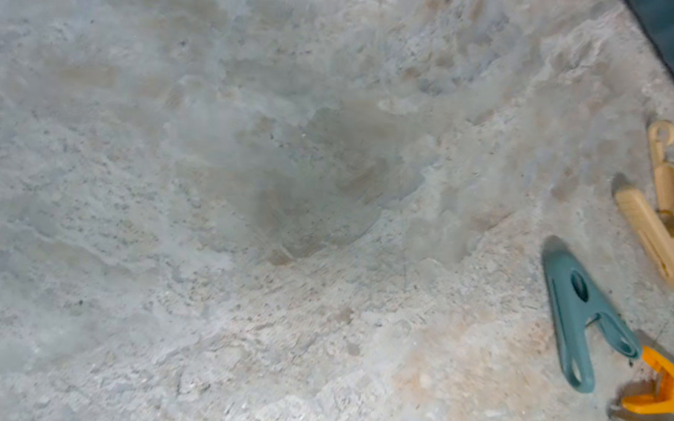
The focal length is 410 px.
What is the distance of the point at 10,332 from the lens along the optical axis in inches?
5.99

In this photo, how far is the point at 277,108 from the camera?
0.547 feet

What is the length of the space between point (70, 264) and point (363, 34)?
0.445 feet

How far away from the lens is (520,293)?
17.9 cm

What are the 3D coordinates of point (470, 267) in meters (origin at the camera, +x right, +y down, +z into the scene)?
(0.059, 0.024, 0.175)

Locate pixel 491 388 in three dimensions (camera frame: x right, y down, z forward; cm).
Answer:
(6.8, 7.4, 17.5)

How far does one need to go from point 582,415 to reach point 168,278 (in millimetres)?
189

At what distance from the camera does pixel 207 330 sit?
0.160 metres

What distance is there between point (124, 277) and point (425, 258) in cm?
11.3

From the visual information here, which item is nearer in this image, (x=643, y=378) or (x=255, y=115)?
(x=255, y=115)

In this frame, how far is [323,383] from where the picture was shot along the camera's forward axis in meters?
0.165

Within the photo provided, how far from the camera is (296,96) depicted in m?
0.168

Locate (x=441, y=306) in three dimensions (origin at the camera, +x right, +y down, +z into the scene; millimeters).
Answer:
(45, 39, 173)

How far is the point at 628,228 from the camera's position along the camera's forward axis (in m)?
0.188

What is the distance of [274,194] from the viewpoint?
0.165m

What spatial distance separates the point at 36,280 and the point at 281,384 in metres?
0.090

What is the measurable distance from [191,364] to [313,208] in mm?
69

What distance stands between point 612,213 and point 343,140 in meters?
0.135

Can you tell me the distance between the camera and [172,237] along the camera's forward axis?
160 mm

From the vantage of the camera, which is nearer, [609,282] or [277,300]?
[277,300]

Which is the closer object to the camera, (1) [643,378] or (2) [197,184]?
(2) [197,184]
